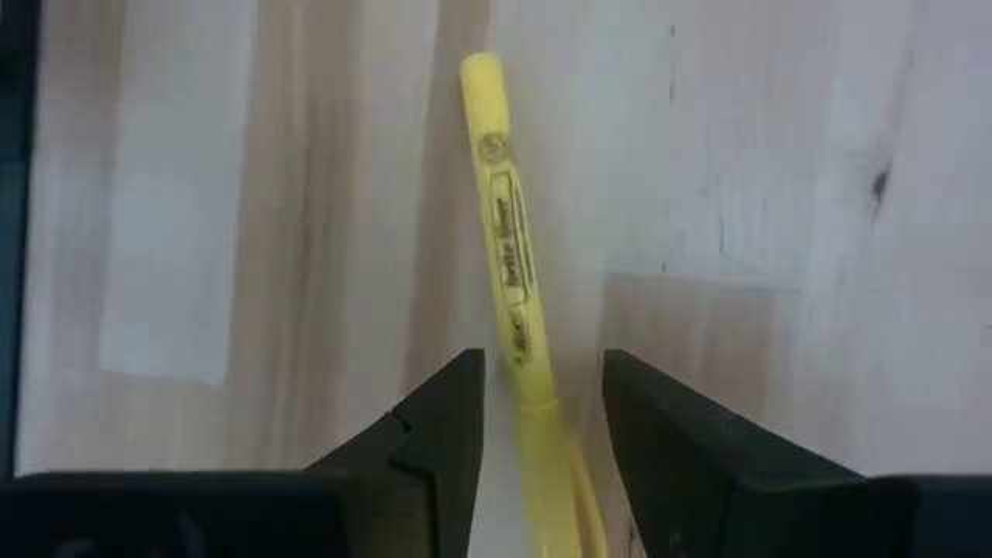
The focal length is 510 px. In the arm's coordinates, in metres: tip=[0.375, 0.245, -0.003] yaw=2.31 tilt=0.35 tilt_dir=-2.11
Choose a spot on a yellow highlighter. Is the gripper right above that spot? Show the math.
Yellow highlighter: pixel (509, 265)
Where the gripper would land: (545, 365)
Offset right in the image ≈ -0.008 m
Offset up in the image ≈ 0.022 m
Image right, in the arm's axes = (cos(yaw), sin(yaw)) = (cos(2.31), sin(2.31)) = (-0.674, 0.739)
Image up, in the arm's axes = (-sin(yaw), cos(yaw)) = (-0.739, -0.674)
Move = offset right * image right + offset up * image up = -0.008 * (-0.674, 0.739) + 0.022 * (-0.739, -0.674) = (-0.011, -0.021) m
Target = tip + move = (0.375, 0.245) + (-0.011, -0.021) = (0.364, 0.224) m
Distance to move = sqrt((-0.011)^2 + (-0.021)^2) = 0.024 m
Lined up (within 0.02 m)? 0.024 >= 0.02, so no
